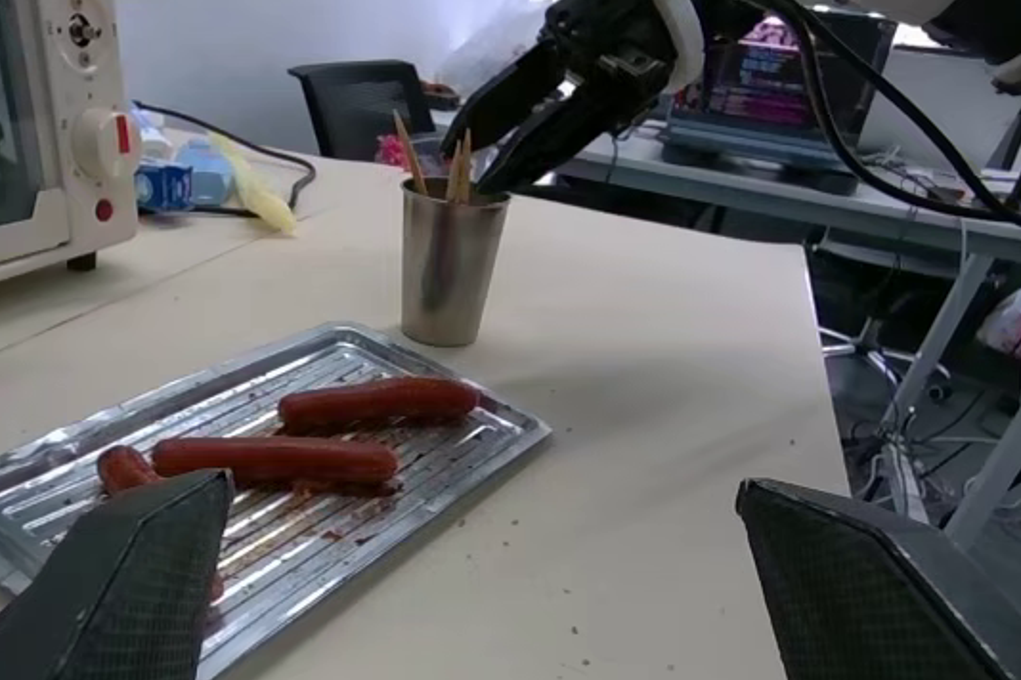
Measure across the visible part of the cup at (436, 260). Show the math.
True size: about 5.2 cm
Edges: (403, 253), (493, 274)
Size in the image = sqrt((493 - 403)^2 + (274 - 253)^2) = 92 px
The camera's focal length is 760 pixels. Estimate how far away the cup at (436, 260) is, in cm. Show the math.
Depth = focal length * true size / size in the image = 760 * 5.2 / 92 = 43.0 cm
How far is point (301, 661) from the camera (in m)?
0.214
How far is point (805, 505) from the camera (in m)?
0.088
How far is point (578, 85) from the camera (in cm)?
37.2
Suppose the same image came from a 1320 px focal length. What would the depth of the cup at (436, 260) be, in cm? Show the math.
Depth = focal length * true size / size in the image = 1320 * 5.2 / 92 = 74.6 cm
